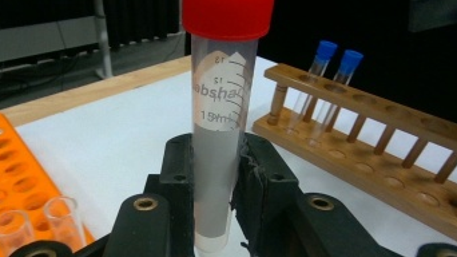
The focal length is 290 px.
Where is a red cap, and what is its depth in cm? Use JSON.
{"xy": [226, 12], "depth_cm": 5.6}
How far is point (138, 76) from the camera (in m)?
0.543
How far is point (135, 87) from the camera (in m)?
0.510
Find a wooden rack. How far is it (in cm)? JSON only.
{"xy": [433, 198], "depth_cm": 27.8}
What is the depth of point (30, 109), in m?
0.438
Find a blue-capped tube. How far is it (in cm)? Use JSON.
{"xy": [326, 115], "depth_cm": 32.8}
